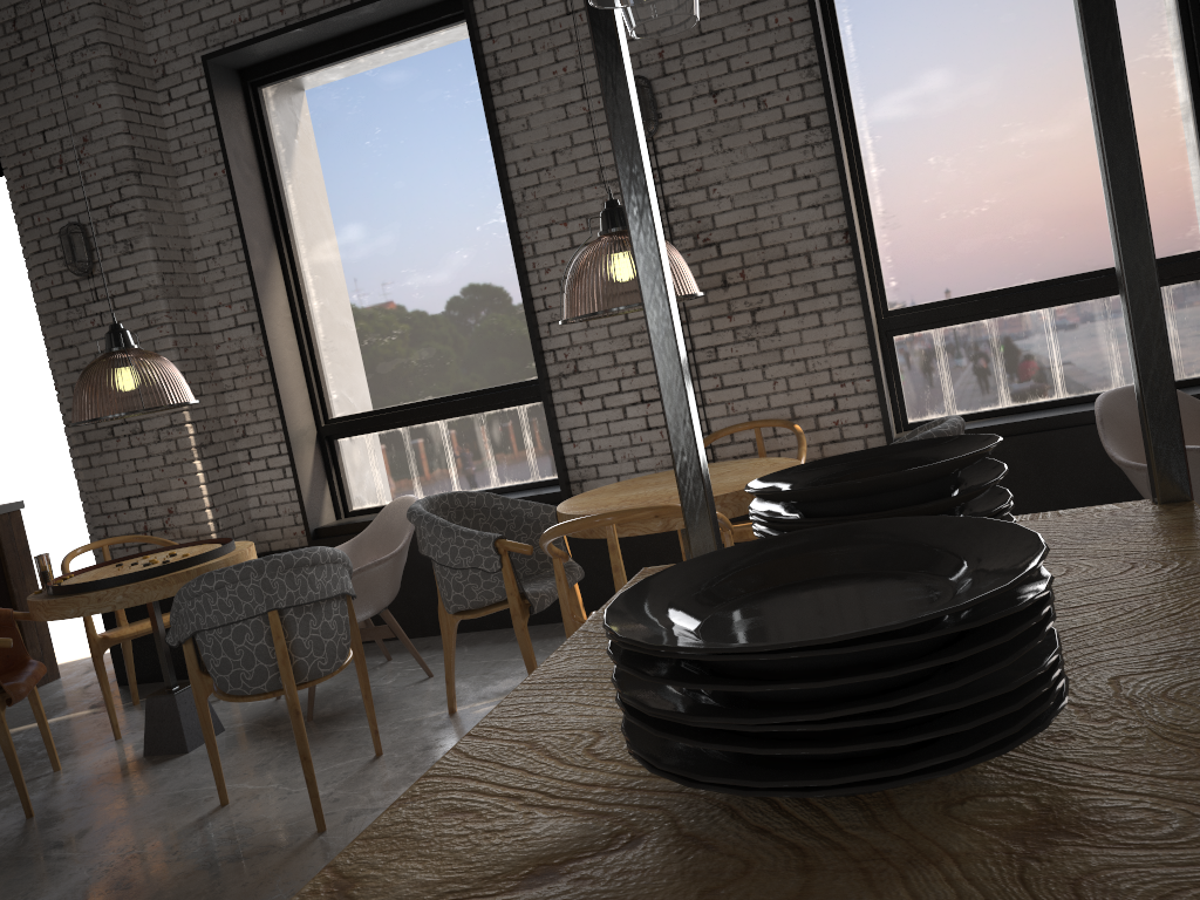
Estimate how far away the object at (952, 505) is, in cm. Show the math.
Opposite edges: (751, 521), (1012, 497)
Physical size ≈ 26.8 cm
Apparent size = √((1012 - 751)² + (521 - 497)²) = 262 px
Focal length ≈ 1040 px
Distance from the camera = focal length · physical size / apparent size = 1040 · 26.8 / 262 = 106.4 cm
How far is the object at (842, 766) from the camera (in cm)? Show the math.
Opposite edges: (626, 749), (1058, 713)
Physical size ≈ 30.9 cm
Apparent size = √((1058 - 626)² + (749 - 713)²) = 433 px
Distance from the camera = focal length · physical size / apparent size = 1040 · 30.9 / 433 = 74.2 cm
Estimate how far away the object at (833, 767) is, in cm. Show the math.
Opposite edges: (628, 751), (1057, 714)
Physical size ≈ 30.7 cm
Apparent size = √((1057 - 628)² + (751 - 714)²) = 431 px
Distance from the camera = focal length · physical size / apparent size = 1040 · 30.7 / 431 = 74.1 cm
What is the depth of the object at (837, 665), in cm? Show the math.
Opposite edges: (613, 679), (1055, 614)
Physical size ≈ 31.6 cm
Apparent size = √((1055 - 613)² + (679 - 614)²) = 447 px
Distance from the camera = focal length · physical size / apparent size = 1040 · 31.6 / 447 = 73.5 cm
